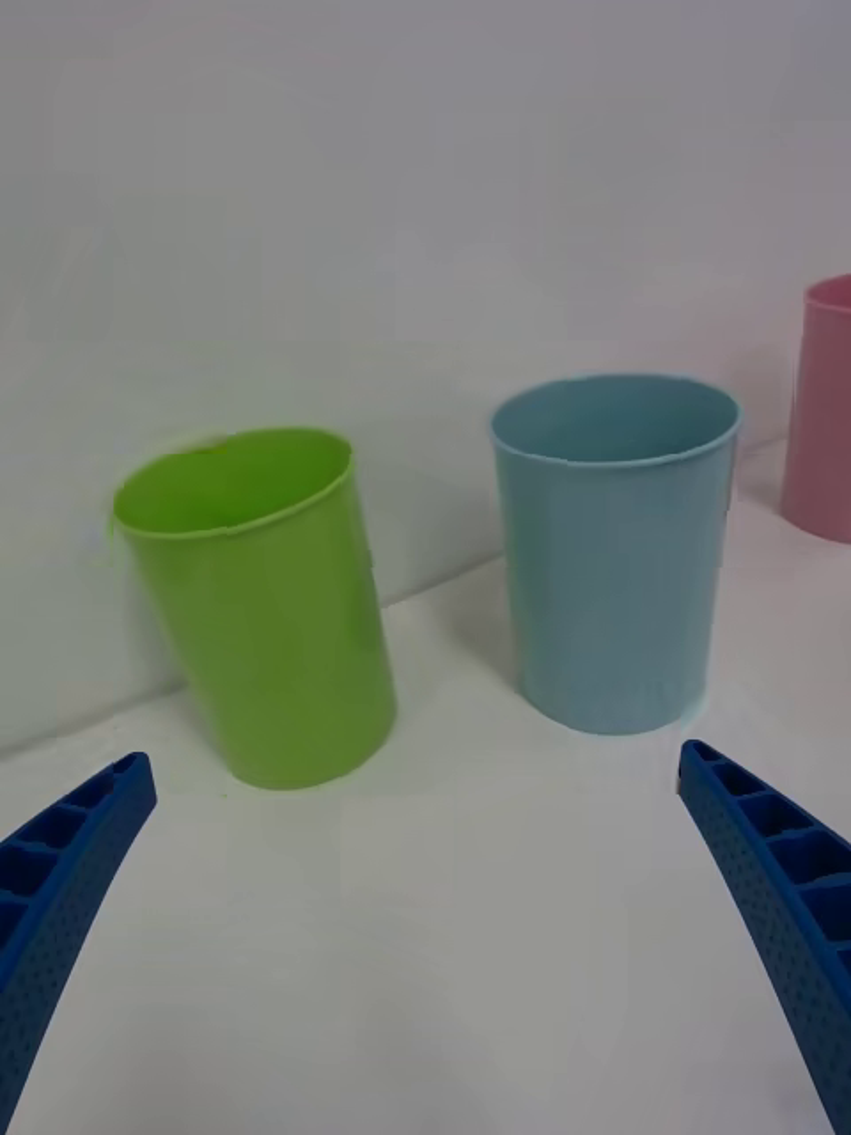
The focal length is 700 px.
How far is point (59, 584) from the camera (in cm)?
55.6
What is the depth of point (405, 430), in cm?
63.1
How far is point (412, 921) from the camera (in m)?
0.419
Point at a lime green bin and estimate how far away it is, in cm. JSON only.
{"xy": [266, 612], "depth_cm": 43.8}
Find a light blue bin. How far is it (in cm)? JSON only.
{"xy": [612, 561], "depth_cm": 43.7}
